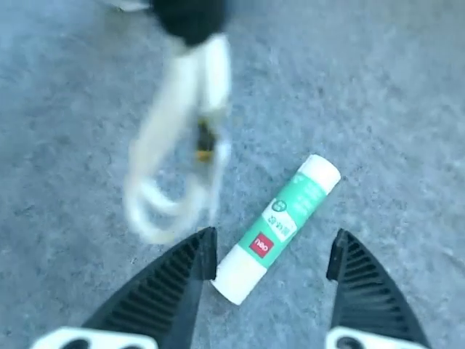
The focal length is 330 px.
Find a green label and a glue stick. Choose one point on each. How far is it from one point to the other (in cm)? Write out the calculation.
Green label: at (292, 208), depth ≈ 15.9 cm
Glue stick: at (280, 226), depth ≈ 15.7 cm
Gap across the image ≈ 1.1 cm
Depth gap = 15.9 - 15.7 = 0.2 cm
Total distance = √(gap across the image² + depth gap²) = √(1.1² + 0.2²) = 1.1 cm
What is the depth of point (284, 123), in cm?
19.1
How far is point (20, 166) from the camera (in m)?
0.210
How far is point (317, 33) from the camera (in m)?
0.208
